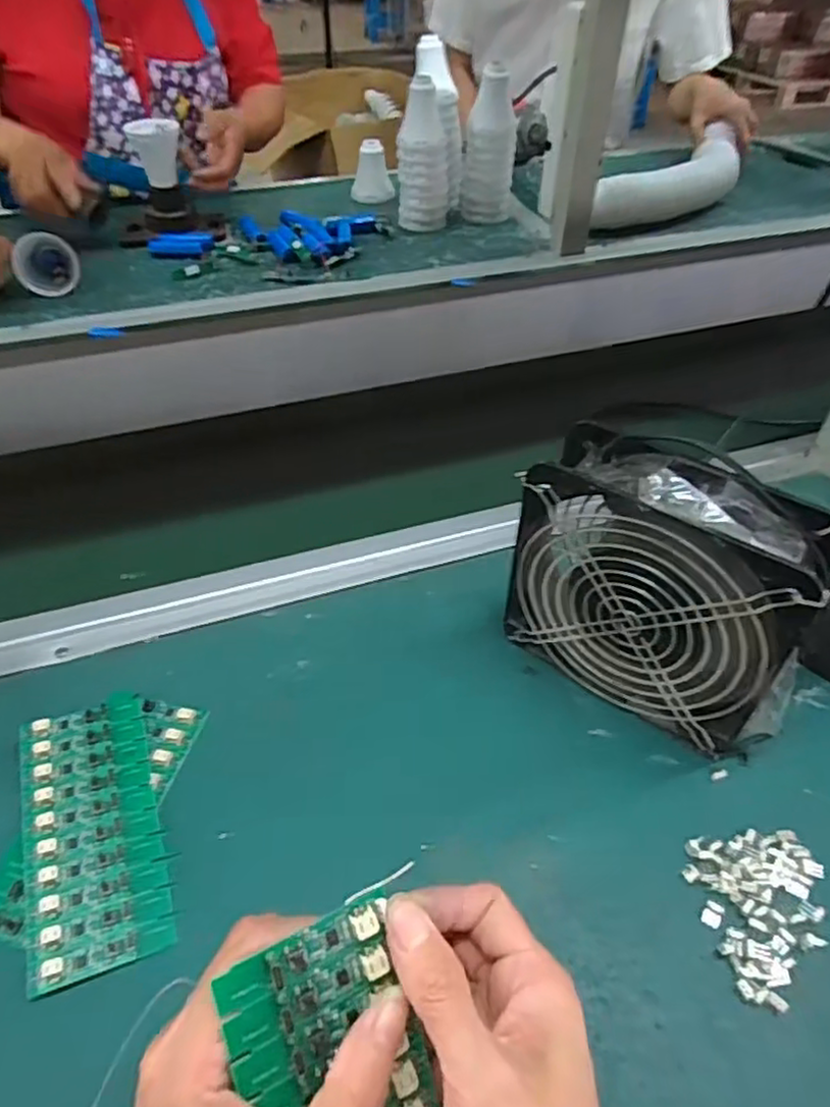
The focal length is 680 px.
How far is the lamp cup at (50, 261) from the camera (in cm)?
80.8
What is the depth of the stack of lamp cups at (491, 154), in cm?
95.3
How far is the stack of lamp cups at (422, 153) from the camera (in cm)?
91.7
